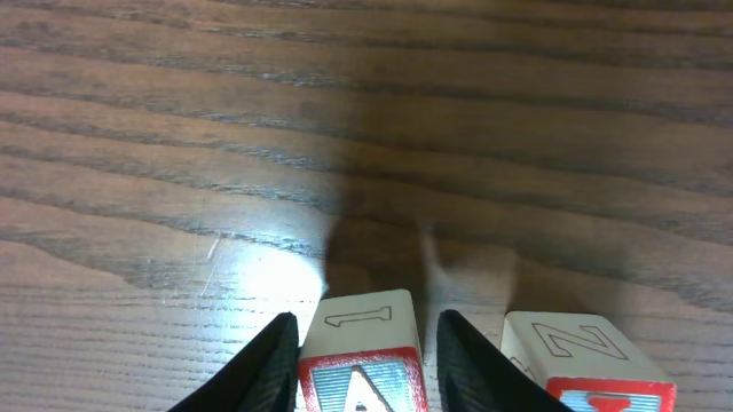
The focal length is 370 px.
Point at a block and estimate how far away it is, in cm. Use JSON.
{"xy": [360, 362], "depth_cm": 8.5}
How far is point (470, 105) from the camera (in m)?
0.10
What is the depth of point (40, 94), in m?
0.11
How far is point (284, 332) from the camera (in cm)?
8.3
